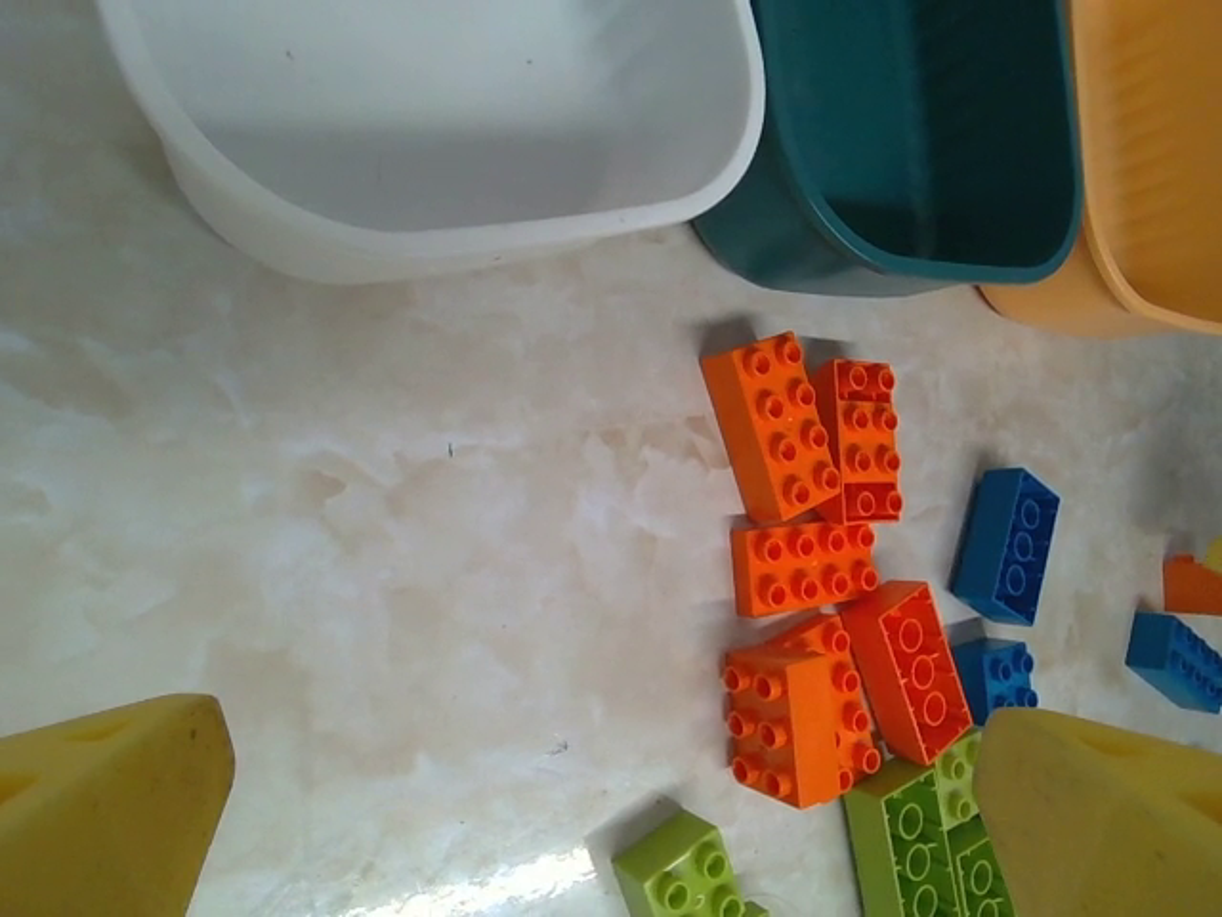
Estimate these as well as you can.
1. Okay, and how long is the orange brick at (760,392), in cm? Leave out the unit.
6.2
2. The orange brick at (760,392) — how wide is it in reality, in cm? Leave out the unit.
3.6
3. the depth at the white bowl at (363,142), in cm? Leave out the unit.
22.1
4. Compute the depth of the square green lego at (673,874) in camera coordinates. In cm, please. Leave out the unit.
23.2
